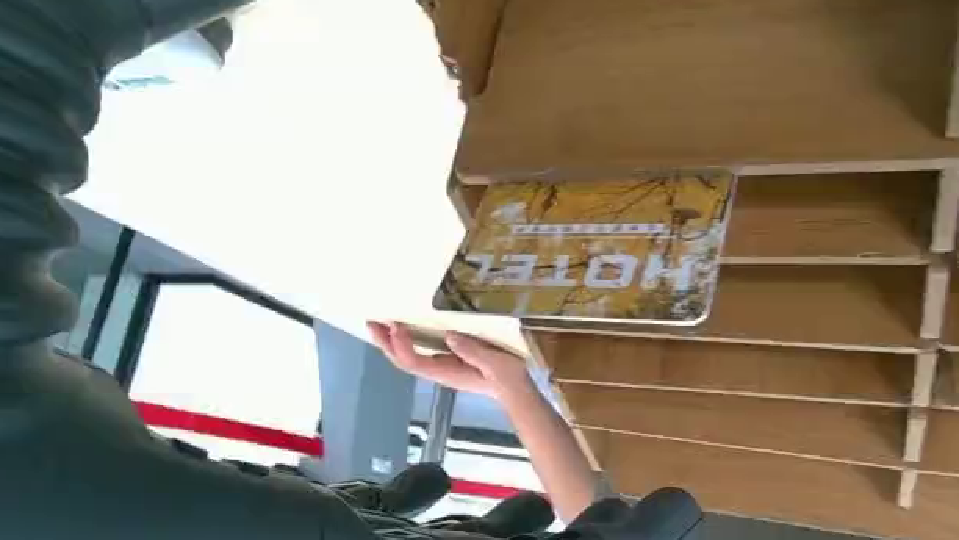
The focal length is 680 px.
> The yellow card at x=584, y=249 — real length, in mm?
Maybe 53 mm.
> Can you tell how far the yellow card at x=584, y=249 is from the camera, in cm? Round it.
The camera is 13 cm from the yellow card at x=584, y=249.
